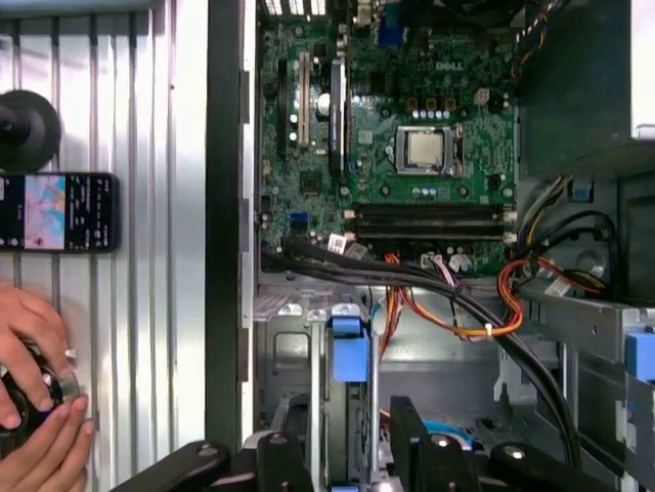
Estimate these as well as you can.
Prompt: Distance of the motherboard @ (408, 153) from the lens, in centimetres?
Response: 38.3 centimetres

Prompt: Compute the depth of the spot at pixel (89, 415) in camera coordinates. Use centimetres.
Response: 40.6 centimetres

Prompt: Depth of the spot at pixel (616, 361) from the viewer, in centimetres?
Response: 24.8 centimetres

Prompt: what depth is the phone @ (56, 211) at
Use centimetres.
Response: 39.4 centimetres

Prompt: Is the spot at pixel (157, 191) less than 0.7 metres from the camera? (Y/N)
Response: Y

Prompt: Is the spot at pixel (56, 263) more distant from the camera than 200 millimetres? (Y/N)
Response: Y

